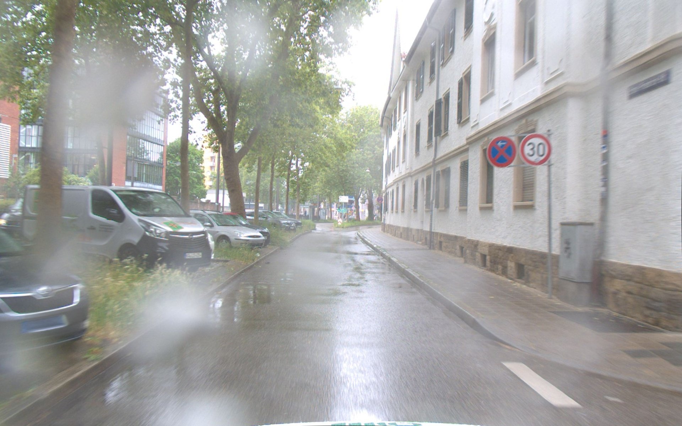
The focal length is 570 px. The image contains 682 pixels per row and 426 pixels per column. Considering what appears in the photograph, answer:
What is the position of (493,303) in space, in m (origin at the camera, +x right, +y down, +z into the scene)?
(2.26, 1.38, 8.84)

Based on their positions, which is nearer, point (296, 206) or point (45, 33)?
point (45, 33)

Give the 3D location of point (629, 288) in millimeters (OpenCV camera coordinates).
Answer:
(4345, 1150, 8813)

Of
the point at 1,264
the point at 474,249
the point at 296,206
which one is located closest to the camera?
the point at 1,264

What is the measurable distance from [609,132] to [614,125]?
0.13 metres

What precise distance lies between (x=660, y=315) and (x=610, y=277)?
1547 mm

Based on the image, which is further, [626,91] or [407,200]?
[407,200]

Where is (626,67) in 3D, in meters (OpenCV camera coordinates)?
(4.48, -2.16, 9.17)

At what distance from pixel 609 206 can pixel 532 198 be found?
2886 mm

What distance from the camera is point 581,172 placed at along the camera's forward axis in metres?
10.6

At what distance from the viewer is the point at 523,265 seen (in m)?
13.2

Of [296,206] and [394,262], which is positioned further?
[296,206]

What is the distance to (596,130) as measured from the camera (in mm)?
10260

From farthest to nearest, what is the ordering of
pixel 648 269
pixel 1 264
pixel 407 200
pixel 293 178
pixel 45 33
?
pixel 293 178, pixel 407 200, pixel 45 33, pixel 648 269, pixel 1 264

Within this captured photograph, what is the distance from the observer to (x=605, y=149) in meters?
10.2

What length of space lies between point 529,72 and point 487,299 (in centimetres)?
583

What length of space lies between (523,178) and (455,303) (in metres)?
5.02

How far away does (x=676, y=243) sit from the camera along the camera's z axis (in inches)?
307

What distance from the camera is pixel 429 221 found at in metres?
27.2

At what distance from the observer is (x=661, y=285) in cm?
795

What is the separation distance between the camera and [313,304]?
365 inches

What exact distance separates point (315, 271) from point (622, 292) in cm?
770

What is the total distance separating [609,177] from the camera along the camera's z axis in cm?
966
